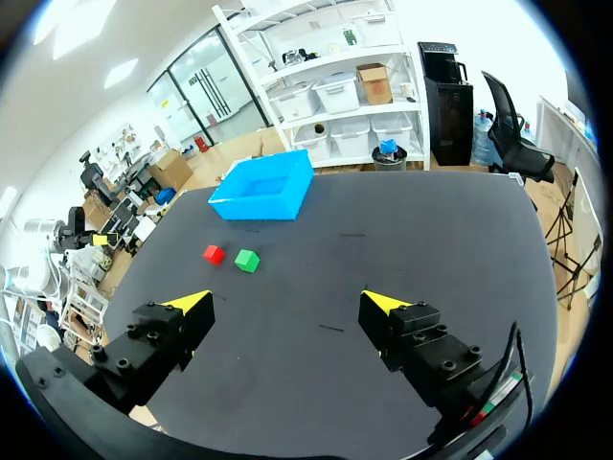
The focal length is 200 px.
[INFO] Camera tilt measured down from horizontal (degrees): 45 degrees
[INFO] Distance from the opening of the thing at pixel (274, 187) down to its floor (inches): 3 inches
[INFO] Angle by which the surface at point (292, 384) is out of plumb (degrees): 90 degrees
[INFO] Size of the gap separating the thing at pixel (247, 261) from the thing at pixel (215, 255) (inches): 3 inches
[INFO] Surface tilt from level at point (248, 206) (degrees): 89 degrees
